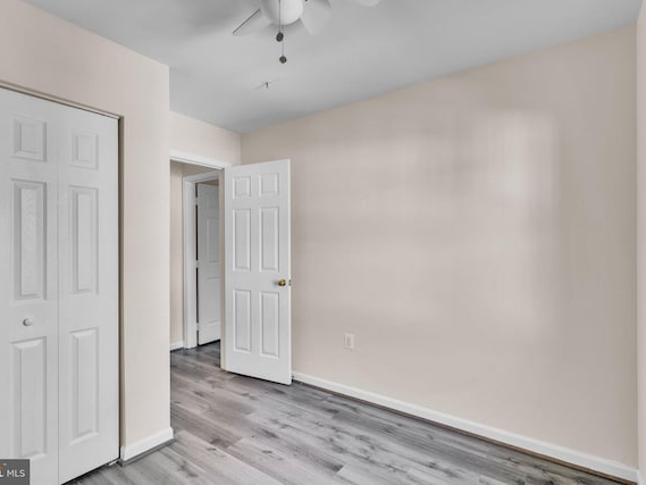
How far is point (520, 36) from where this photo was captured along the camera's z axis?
1986 mm

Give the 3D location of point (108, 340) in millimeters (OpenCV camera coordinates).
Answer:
(-1218, 554, 1982)

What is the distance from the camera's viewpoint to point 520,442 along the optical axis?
2.18 meters

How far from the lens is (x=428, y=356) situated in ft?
8.34

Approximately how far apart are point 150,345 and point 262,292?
1.20m

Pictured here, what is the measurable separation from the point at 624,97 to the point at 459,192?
943 mm

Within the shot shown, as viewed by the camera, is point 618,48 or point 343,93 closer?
point 618,48

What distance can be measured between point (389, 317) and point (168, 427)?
169 centimetres

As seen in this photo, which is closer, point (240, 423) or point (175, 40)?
point (175, 40)

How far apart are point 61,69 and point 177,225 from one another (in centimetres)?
258

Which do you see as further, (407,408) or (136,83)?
(407,408)

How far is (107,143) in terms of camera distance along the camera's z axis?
1986 millimetres

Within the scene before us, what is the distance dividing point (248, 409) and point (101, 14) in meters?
2.63

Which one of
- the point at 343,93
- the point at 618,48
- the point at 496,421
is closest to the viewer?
the point at 618,48

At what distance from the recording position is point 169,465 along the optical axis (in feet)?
6.58

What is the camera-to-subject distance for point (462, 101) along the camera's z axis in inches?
94.5

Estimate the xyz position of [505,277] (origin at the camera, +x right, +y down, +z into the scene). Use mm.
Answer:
(1139, 220, 2244)

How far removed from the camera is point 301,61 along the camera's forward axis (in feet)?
7.35

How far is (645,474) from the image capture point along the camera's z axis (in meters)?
1.65

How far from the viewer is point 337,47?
2.07 m

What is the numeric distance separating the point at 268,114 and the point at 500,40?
183cm

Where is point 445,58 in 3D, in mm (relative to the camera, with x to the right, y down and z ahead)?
(756, -1137, 2215)

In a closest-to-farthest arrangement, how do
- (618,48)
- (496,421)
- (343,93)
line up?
1. (618,48)
2. (496,421)
3. (343,93)
